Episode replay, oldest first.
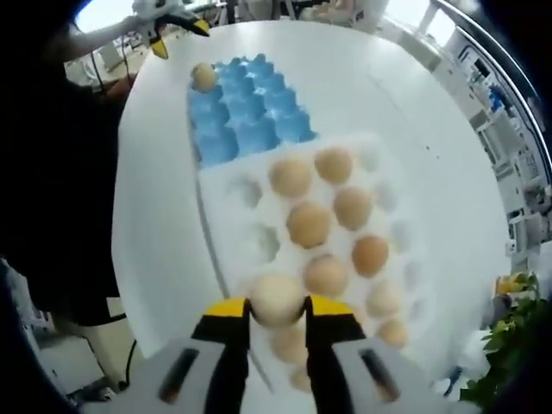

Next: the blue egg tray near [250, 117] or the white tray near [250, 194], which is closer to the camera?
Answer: the white tray
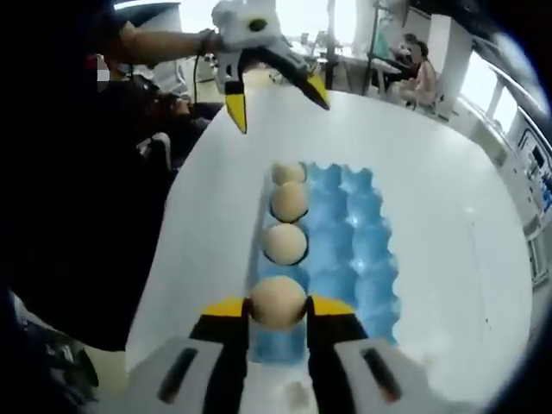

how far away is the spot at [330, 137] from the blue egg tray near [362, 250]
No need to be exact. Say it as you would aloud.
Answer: twenty-four centimetres
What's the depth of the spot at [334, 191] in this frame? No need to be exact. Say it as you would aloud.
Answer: twenty-two centimetres
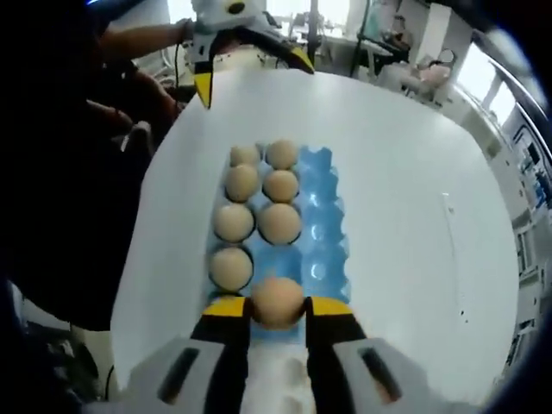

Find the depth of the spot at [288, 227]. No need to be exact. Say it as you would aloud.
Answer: seventeen centimetres
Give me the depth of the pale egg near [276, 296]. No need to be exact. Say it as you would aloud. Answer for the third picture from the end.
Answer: ten centimetres
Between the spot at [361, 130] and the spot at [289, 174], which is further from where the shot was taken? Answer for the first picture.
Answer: the spot at [361, 130]
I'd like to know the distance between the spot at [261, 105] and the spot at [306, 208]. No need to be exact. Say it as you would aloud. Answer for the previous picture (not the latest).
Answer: thirty-seven centimetres
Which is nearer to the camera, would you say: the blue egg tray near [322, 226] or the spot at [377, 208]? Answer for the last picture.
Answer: the blue egg tray near [322, 226]
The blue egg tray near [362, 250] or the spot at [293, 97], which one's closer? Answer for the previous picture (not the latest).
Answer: the blue egg tray near [362, 250]
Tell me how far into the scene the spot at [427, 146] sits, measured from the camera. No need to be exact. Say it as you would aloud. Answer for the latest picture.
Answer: thirty-one centimetres
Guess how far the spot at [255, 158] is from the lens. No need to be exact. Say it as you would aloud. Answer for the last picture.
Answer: twenty-two centimetres
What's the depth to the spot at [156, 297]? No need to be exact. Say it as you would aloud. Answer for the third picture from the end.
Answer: seventeen centimetres
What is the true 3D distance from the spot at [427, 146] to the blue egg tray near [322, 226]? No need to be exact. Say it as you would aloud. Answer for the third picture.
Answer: thirty-eight centimetres
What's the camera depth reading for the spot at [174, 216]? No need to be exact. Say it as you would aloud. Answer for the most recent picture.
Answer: twenty-two centimetres
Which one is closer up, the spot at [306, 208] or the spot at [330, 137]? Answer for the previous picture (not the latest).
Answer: the spot at [306, 208]
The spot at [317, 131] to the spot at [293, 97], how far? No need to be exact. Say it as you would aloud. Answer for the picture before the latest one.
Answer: twenty-one centimetres
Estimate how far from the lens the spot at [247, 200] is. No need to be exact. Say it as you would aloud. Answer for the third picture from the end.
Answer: seventeen centimetres
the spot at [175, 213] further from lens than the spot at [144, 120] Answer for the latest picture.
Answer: no
